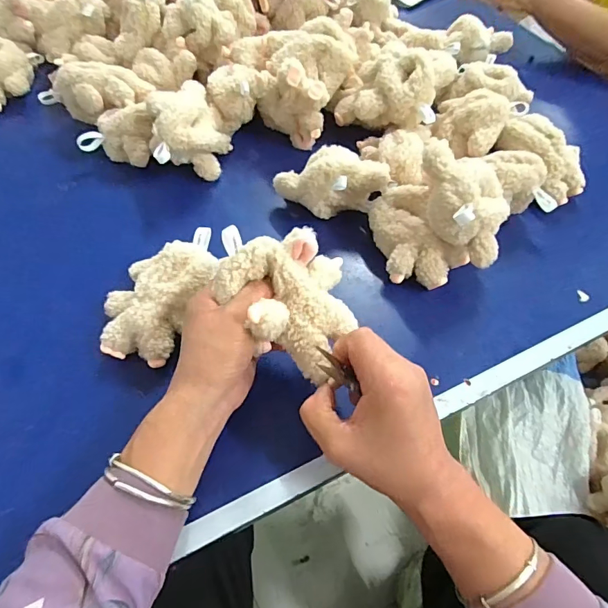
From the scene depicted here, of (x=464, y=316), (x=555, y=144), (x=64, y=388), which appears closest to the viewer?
(x=64, y=388)

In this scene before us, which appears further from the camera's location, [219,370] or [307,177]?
[307,177]

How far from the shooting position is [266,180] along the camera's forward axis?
0.53 metres

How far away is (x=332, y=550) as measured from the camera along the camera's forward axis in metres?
0.79

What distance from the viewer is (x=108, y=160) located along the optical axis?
538mm

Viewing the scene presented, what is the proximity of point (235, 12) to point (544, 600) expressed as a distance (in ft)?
2.41

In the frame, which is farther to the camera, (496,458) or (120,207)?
(496,458)

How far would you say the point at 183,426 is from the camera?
0.29 m

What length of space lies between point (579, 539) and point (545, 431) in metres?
0.47

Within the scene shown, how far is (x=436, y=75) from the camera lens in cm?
50.8

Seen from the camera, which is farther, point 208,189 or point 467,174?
point 208,189

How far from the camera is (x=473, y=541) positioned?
0.28m

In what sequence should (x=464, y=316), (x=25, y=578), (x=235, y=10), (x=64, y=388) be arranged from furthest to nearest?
(x=235, y=10) → (x=464, y=316) → (x=64, y=388) → (x=25, y=578)

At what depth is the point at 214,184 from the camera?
1.744 ft

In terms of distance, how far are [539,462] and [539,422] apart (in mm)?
71

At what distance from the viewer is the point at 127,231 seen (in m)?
0.49

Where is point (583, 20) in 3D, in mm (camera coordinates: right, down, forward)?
(425, -431, 647)

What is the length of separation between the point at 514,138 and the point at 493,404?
0.51 meters

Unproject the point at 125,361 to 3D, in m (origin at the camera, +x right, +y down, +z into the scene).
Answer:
(-0.164, 0.053, 0.392)

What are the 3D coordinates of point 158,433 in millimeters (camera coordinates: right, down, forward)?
(-100, 89, 293)

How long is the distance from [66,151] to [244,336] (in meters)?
0.40

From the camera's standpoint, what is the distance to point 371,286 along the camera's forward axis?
1.458ft

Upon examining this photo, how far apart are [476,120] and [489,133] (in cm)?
2.3
